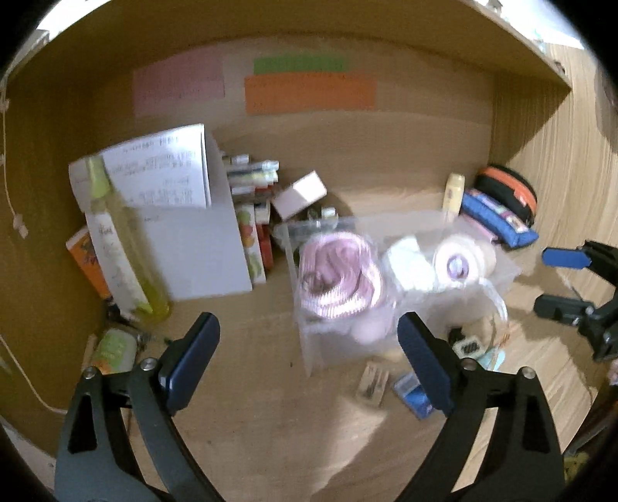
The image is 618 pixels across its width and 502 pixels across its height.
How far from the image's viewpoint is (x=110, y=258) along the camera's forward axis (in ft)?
0.655

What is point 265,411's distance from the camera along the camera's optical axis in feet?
0.570

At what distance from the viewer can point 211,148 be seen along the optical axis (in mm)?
189

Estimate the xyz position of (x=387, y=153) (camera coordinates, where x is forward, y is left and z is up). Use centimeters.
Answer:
(38.0, -14.2, 16.9)

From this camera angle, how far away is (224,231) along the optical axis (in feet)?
0.853

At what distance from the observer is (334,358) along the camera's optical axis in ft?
0.664

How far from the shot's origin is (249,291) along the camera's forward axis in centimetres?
31.1

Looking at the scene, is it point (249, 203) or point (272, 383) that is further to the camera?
point (249, 203)

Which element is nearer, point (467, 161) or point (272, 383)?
point (272, 383)

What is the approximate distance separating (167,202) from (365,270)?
188mm

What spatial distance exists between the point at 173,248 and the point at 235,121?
0.663 feet

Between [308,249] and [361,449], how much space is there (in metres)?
0.191

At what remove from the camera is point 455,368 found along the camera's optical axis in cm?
6.1

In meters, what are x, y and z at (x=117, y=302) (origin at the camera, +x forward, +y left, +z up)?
(0.247, 0.265, -0.076)

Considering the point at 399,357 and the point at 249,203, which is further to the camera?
the point at 249,203

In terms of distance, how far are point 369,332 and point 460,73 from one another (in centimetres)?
50.4

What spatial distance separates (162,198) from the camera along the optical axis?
0.190 meters
